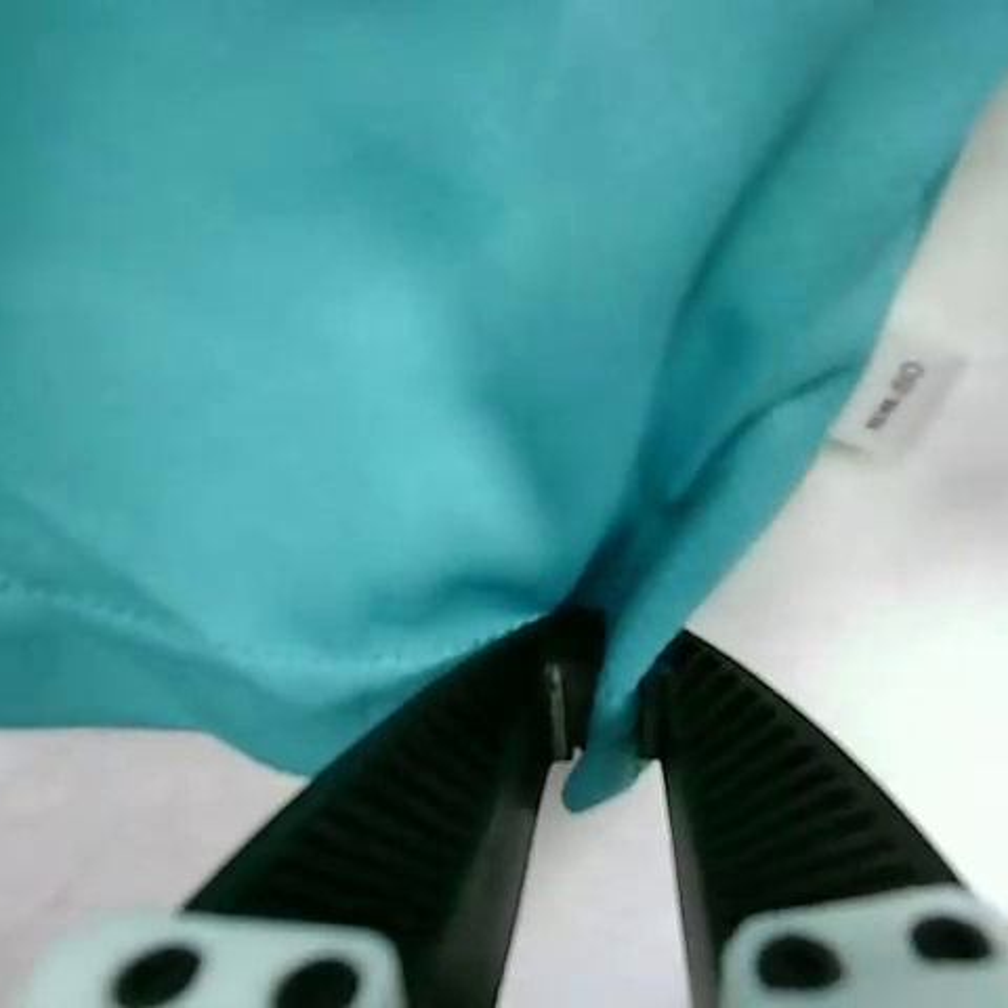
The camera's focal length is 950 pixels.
How far does the camera sit from the small white tag?
(1) 0.10 m
(2) 0.19 m
(3) 0.05 m
-> 1
